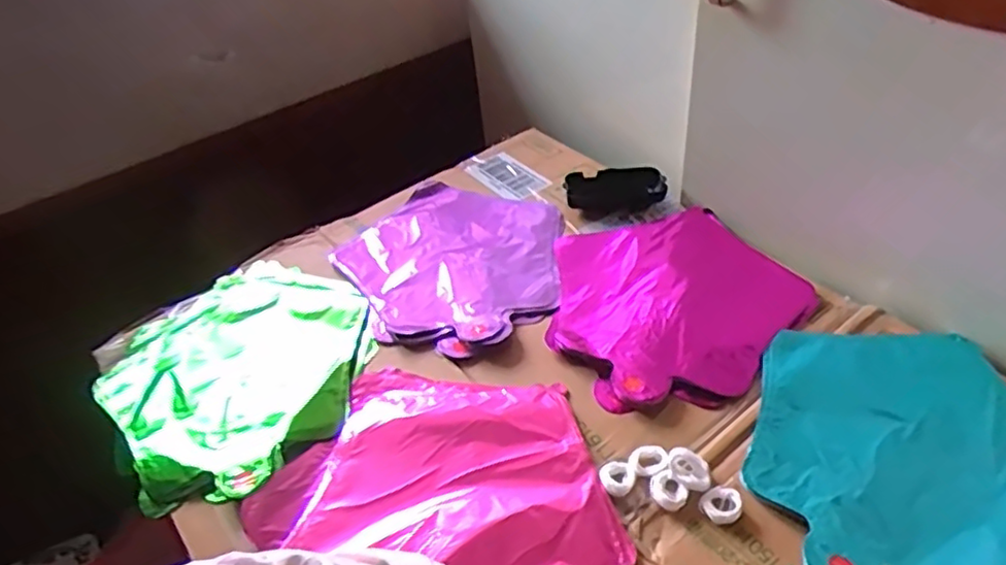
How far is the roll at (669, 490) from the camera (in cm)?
48.3
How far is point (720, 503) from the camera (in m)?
0.468
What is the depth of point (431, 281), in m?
0.689
